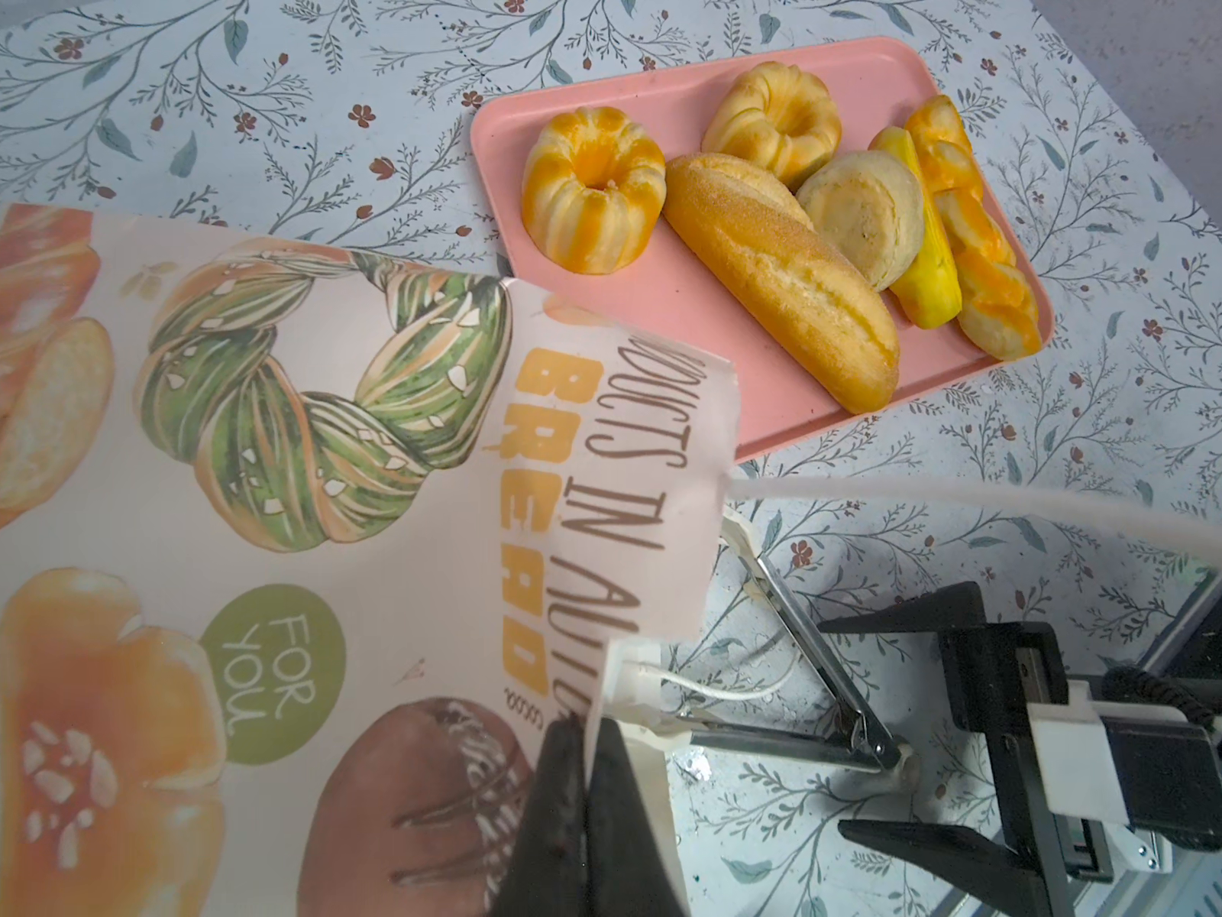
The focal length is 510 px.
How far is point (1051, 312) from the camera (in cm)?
38.0
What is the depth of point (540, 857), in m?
0.065
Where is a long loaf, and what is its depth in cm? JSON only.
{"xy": [735, 215], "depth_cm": 30.7}
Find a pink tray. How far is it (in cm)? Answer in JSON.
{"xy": [668, 297], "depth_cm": 34.4}
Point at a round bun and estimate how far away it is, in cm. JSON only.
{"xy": [408, 848], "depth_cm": 11.6}
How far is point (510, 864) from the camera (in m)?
0.065
